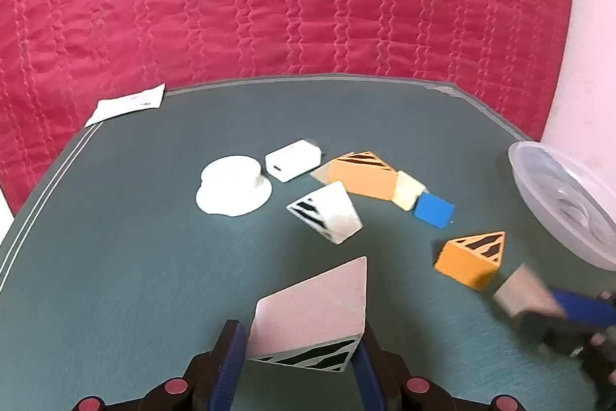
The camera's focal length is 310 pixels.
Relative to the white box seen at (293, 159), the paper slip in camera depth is farther.
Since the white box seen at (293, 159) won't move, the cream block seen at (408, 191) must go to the left in the image to meet it.
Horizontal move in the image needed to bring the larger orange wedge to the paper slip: left.
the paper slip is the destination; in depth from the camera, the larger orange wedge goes farther
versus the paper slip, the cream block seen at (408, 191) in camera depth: closer
